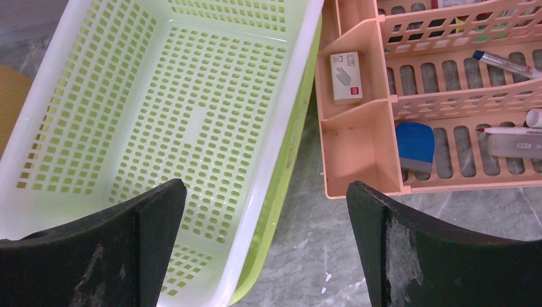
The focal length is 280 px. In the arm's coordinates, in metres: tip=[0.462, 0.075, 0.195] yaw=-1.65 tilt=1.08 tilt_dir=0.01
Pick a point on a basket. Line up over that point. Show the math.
Basket: at (158, 103)
Where the gripper would land: (298, 199)
Error right in the picture ≈ -0.182 m
Error up in the picture ≈ 0.126 m
Picture right, in the arm's axes = (cos(yaw), sin(yaw)) = (cos(-1.65), sin(-1.65)) = (-0.079, -0.997)
Picture up, in the arm's axes = (-sin(yaw), cos(yaw)) = (0.997, -0.079)
Move = error right × picture right + error up × picture up = -0.182 × (-0.079, -0.997) + 0.126 × (0.997, -0.079) = (0.140, 0.172) m
New position = tip + move = (0.462, 0.075) + (0.140, 0.172) = (0.602, 0.247) m
Distance to move = √(0.140² + 0.172²) = 0.222 m
Already lined up (within 0.02 m)? 0.222 ≥ 0.02, so no
